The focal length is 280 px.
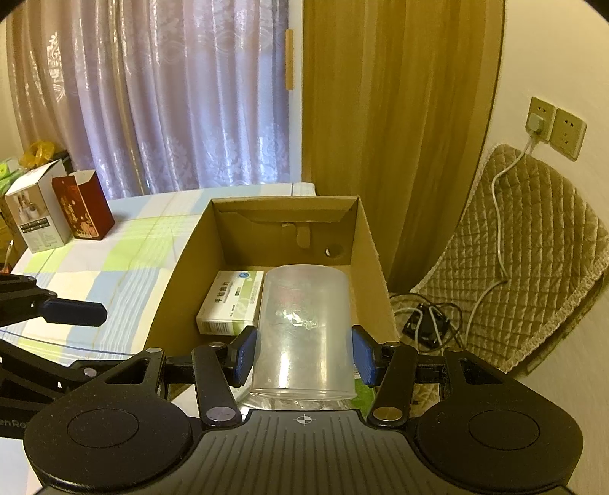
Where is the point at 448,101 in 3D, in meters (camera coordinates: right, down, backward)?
(0.356, -0.395, -0.548)

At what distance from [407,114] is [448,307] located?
1.716ft

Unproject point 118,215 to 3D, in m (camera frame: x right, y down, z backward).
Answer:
(-0.456, -0.120, -0.594)

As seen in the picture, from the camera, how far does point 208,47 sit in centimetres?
102.3

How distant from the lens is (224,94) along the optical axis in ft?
3.931

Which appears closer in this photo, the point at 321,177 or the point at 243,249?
the point at 243,249

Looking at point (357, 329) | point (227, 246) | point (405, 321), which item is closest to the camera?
point (357, 329)

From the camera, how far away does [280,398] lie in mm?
118

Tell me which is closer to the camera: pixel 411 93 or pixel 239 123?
pixel 411 93

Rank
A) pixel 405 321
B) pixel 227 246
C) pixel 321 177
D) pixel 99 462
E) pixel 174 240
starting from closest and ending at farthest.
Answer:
pixel 99 462 → pixel 227 246 → pixel 174 240 → pixel 321 177 → pixel 405 321

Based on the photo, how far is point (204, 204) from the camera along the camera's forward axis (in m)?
0.611

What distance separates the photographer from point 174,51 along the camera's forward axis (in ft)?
3.289

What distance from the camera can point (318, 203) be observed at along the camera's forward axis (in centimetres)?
37.9

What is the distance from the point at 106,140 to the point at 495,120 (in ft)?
5.672

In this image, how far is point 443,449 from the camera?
0.139 feet

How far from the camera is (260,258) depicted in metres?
0.449

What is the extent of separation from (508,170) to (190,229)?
2.288ft

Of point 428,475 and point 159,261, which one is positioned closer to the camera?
point 428,475

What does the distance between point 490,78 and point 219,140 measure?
1.279 metres

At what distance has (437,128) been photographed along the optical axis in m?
0.598

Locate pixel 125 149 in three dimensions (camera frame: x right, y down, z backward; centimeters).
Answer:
(-96.5, -62.4, -124.7)

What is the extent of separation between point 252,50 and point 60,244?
1.153 meters

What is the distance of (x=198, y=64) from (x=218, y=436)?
1521 mm
